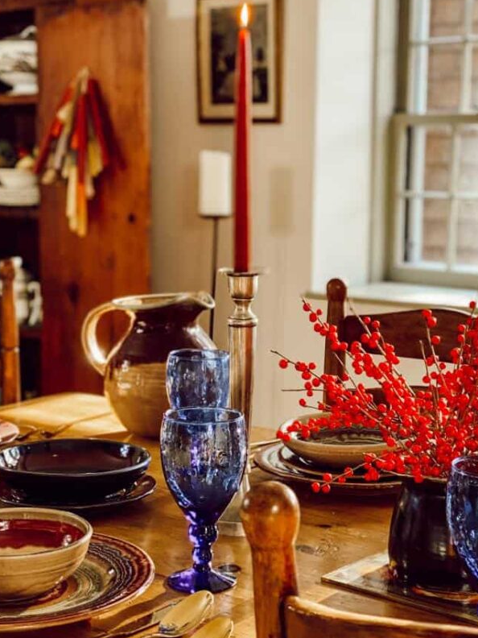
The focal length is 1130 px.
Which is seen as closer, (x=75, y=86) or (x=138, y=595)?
(x=138, y=595)

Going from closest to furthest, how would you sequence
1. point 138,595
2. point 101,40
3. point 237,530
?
point 138,595 < point 237,530 < point 101,40

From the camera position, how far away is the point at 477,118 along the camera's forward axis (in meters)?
3.36

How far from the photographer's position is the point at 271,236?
343cm

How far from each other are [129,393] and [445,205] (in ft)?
6.50

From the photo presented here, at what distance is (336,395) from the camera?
1.08 metres

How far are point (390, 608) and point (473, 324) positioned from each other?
29 cm

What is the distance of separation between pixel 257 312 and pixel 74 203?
2.11 feet

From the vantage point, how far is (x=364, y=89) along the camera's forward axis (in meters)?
3.45

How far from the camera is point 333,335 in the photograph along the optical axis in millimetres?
1115

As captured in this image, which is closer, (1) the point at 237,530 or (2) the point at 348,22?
(1) the point at 237,530

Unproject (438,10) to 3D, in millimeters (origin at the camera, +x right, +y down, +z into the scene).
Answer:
(614, -948, 3465)

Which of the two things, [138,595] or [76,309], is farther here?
[76,309]

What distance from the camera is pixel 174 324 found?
1.74 metres

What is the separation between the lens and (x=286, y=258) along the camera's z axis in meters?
3.40

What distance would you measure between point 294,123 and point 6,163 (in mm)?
1064

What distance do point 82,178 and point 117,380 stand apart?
170 cm

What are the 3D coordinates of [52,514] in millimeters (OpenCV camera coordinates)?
(-199, 209, 1219)

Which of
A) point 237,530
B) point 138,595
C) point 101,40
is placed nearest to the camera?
point 138,595

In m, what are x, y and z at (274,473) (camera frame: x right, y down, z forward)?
(0.05, 0.21, 1.52)

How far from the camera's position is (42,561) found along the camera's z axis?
1068 millimetres

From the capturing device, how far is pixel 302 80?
10.8 ft

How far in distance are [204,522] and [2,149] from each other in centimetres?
288
